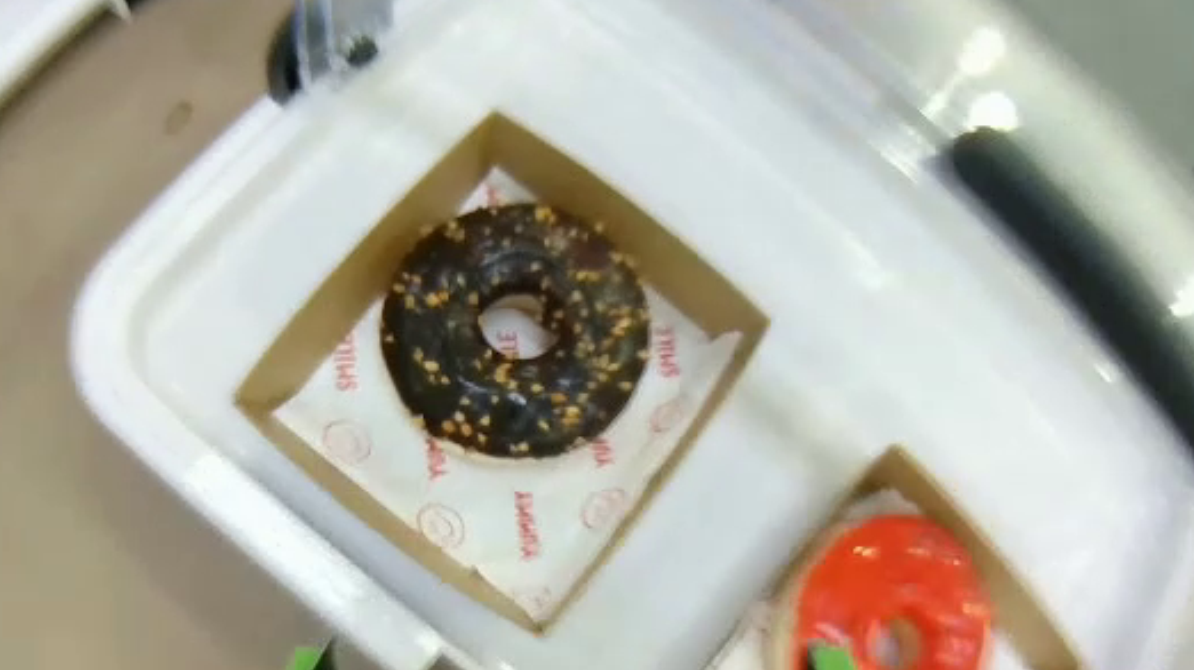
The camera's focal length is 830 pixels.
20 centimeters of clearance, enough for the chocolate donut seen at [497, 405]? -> Yep
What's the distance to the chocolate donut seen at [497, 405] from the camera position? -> Approx. 26.4 centimeters
